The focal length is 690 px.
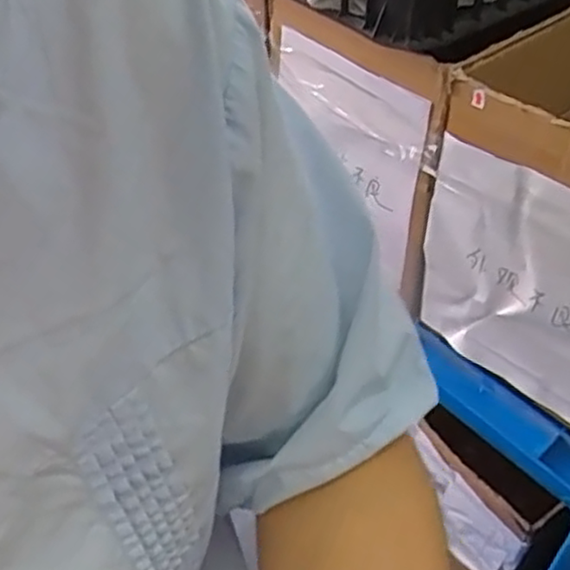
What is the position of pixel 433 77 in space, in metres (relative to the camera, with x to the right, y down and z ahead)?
(0.110, -0.153, 0.491)

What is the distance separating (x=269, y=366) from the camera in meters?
0.255

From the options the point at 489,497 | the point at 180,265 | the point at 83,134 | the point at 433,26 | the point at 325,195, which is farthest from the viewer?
the point at 489,497

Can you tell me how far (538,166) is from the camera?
1.517ft

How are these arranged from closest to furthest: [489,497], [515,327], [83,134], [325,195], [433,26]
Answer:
[83,134] < [325,195] < [433,26] < [515,327] < [489,497]

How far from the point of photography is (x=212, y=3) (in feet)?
0.630

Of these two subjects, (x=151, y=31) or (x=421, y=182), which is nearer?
(x=151, y=31)

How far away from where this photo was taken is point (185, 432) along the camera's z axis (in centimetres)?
22.1

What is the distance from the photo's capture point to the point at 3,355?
17.6 centimetres

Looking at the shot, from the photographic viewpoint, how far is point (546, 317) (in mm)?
520

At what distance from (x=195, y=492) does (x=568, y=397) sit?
40.3cm

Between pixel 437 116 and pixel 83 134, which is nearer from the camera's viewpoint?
pixel 83 134

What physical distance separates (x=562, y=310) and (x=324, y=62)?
0.284 m

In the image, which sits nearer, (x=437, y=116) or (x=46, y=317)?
(x=46, y=317)

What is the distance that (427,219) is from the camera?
0.585 metres

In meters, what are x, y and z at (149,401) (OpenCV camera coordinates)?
(-0.041, 0.034, 0.210)

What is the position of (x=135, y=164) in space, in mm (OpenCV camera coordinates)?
(-40, -33, 182)

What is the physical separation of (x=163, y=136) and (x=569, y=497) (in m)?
0.478

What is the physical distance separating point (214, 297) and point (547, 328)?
1.265 ft

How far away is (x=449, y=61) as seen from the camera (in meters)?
0.490

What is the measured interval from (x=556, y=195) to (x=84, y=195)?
0.370m

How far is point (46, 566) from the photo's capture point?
0.209m

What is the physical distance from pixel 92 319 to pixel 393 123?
1.355 feet
